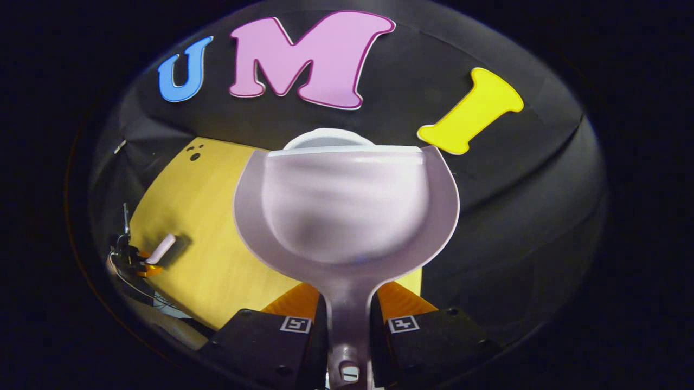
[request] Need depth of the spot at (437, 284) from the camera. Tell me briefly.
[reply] The spot at (437, 284) sits 57.2 centimetres from the camera.
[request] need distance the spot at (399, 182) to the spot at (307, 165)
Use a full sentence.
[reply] The spot at (399, 182) and the spot at (307, 165) sit about 10.4 centimetres from each other.
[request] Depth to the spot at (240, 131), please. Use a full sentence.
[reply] From where the picture was taken, the spot at (240, 131) is about 49.3 centimetres away.
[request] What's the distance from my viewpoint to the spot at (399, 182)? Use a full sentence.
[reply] The distance from the camera to the spot at (399, 182) is 18.4 centimetres.
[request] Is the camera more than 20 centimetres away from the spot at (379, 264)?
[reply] no
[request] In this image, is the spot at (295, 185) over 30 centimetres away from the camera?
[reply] no
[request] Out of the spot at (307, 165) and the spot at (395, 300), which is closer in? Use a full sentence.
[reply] The nearer to the camera, of the spot at (307, 165) and the spot at (395, 300), is the spot at (395, 300).
